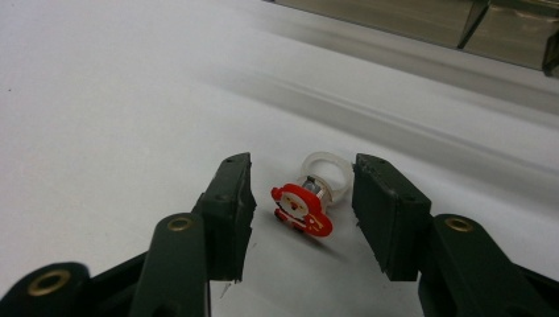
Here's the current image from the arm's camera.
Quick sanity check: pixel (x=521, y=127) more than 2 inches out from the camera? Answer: yes
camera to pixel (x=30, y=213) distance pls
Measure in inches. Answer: In camera coordinates, pixel (x=30, y=213) has a depth of 5 inches.
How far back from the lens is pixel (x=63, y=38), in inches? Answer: The estimated depth of pixel (x=63, y=38) from the camera is 7 inches.
